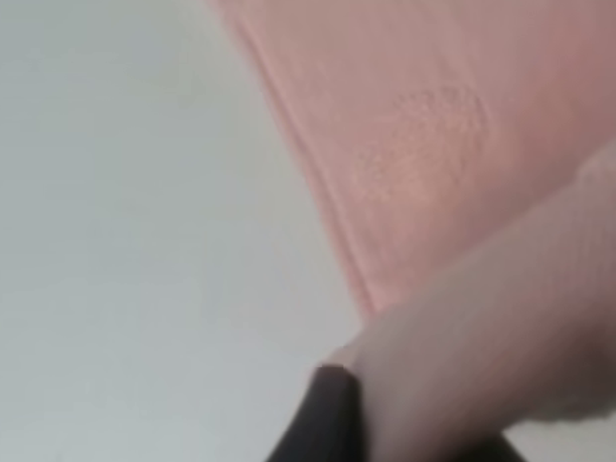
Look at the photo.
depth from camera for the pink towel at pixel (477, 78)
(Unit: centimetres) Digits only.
17.1
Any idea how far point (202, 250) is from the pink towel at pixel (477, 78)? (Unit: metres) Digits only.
0.078
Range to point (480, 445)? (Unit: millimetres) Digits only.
95
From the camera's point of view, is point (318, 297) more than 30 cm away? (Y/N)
N
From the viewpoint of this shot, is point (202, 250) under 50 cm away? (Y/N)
Y
